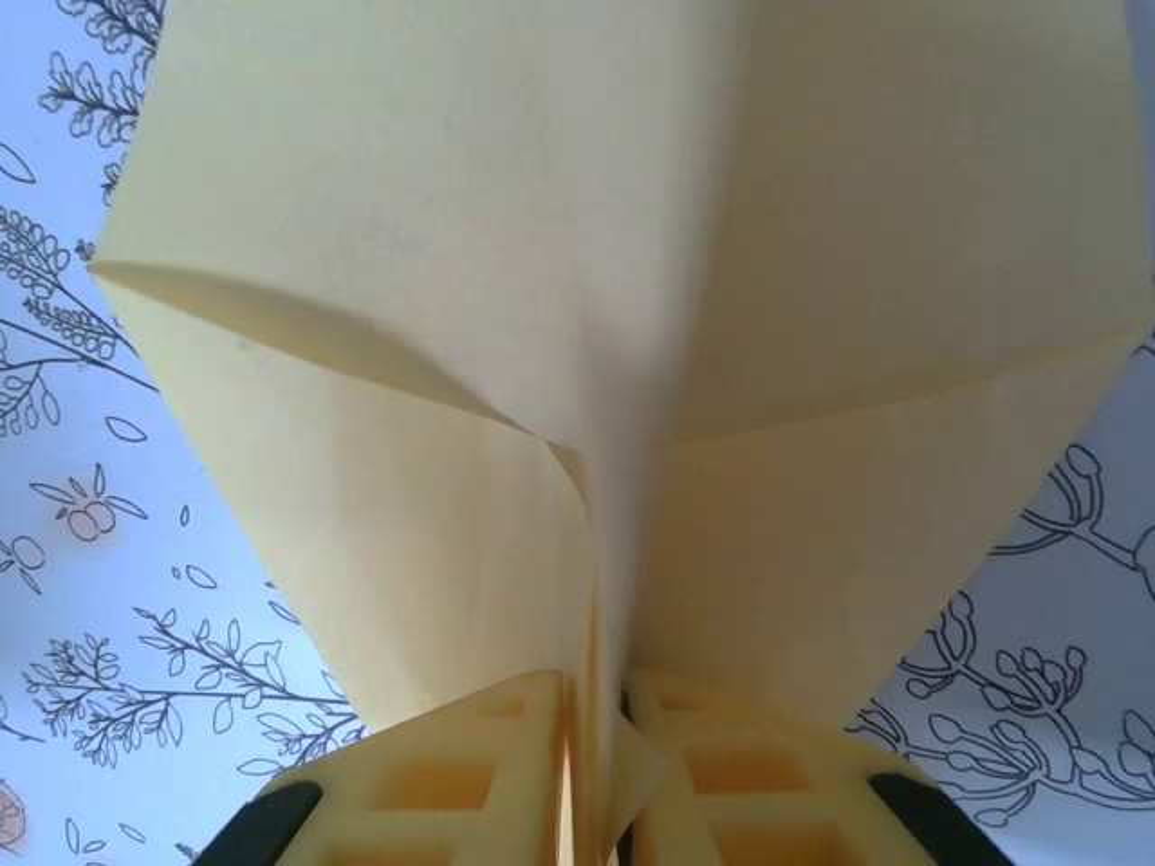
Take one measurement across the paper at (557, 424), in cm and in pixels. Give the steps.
True span ~ 10.9 cm
Edges: (184, 424), (1078, 424)
Span in the image = 1078 - 184 = 894 px
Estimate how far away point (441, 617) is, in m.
0.092
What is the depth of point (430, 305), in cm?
8.3
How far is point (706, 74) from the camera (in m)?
0.072
